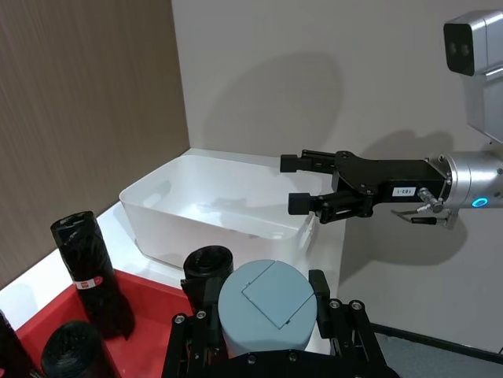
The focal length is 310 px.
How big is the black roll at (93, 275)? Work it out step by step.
Physical size: about 15.7 cm
Edge pixels: (69, 215), (118, 335)
Size in the image = sqrt((118 - 69)^2 + (335 - 215)^2) = 130 px
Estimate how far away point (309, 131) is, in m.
0.82
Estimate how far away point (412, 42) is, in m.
0.66
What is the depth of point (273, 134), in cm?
85.4
